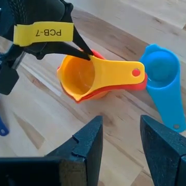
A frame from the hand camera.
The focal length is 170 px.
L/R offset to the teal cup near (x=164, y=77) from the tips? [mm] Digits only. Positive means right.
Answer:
73
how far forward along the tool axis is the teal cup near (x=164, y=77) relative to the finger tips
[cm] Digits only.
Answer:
14.9
